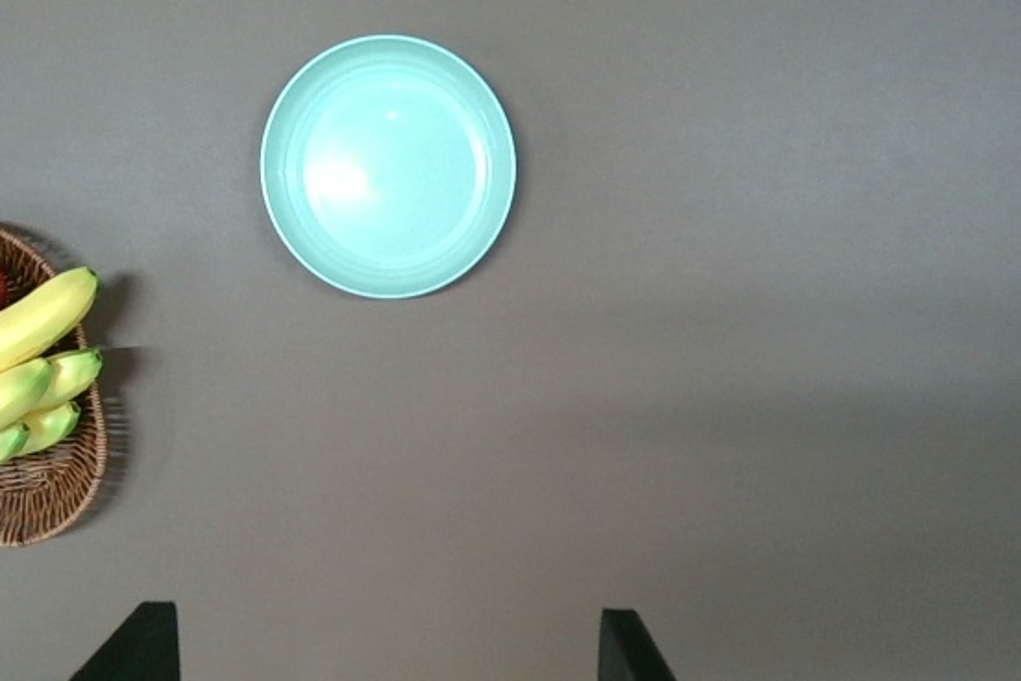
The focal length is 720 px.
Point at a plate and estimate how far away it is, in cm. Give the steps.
Position in the image: (385, 147)
Opposite edges: (388, 36), (388, 297)
Size in the image = 297 - 36 = 261 px
Physical size ≈ 19.8 cm
Distance = focal length × physical size / size in the image = 720 × 19.8 / 261 = 54.6 cm
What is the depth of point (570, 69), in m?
0.563
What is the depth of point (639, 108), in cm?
56.8
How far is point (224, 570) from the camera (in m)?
0.650
